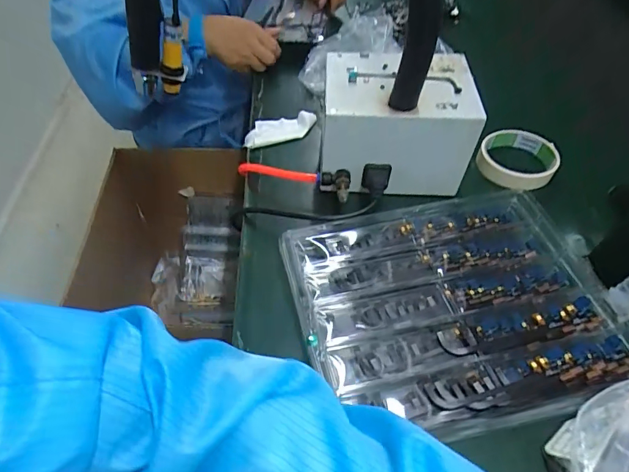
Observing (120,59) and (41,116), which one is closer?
(120,59)

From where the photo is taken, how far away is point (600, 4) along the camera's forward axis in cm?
77.5

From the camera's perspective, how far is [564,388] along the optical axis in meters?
0.344

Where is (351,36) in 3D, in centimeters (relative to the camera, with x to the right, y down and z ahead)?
(5.3, -29.7, 66.1)

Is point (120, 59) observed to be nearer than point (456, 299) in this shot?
No

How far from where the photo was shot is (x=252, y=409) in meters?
0.235

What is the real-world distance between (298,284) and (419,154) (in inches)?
7.76

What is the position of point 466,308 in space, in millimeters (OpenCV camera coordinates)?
(136, 67, 389)

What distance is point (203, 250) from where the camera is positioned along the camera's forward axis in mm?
904

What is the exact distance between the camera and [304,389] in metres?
0.260

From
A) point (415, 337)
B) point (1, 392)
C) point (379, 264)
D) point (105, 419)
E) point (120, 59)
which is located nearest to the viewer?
point (1, 392)

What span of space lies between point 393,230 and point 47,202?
948mm

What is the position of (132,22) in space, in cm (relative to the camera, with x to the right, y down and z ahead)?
(-16.7, -19.5, 38.8)

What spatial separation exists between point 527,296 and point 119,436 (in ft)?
1.192

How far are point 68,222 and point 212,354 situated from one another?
989mm

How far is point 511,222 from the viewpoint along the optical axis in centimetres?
46.7

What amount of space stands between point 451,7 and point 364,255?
0.591m

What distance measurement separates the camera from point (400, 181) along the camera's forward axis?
0.499 m

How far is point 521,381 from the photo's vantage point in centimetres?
34.3

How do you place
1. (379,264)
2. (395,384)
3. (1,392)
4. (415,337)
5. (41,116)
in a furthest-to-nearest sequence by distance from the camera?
(41,116)
(379,264)
(415,337)
(395,384)
(1,392)

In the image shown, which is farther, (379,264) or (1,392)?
(379,264)

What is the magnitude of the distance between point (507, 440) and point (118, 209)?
0.942 meters

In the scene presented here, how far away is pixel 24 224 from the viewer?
1079mm
